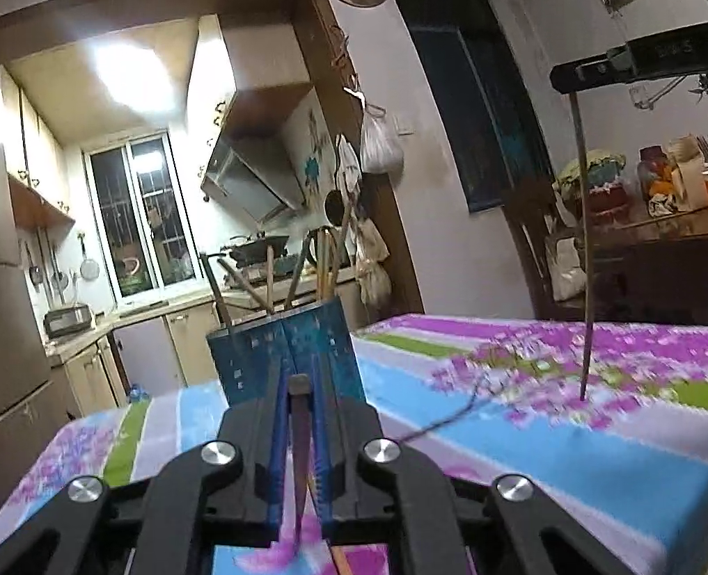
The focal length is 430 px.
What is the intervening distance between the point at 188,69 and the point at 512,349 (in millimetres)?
2822

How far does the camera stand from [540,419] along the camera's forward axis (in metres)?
0.341

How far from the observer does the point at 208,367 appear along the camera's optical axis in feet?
9.664

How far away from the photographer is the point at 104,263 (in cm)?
308.5

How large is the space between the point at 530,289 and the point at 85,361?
6.828 ft

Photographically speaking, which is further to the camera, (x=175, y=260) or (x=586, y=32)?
(x=175, y=260)

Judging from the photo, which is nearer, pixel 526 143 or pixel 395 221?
pixel 395 221

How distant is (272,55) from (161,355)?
7.031ft

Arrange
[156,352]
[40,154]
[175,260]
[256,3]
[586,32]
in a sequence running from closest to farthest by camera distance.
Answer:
[256,3] → [586,32] → [40,154] → [156,352] → [175,260]

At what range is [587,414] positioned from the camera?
1.035 ft

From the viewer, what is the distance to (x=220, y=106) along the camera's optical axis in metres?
1.907

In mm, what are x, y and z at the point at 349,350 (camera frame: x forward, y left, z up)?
(467, 5, -69)

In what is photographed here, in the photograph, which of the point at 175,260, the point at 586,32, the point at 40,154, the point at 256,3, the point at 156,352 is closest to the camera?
the point at 256,3

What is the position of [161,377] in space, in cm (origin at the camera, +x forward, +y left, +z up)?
(281.2, 136.4, -66.8)

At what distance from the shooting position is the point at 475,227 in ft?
5.851

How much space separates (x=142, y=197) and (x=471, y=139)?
2.734 metres

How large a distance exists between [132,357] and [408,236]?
2188 millimetres

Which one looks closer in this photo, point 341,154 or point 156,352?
point 341,154

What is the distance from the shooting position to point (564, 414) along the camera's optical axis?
1.091ft

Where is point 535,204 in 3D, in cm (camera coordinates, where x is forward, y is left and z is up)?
(193.9, -89.9, 39.4)

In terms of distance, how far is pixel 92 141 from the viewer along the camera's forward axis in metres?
2.995

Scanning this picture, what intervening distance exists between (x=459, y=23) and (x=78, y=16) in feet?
6.176

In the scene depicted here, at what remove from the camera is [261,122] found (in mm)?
2152
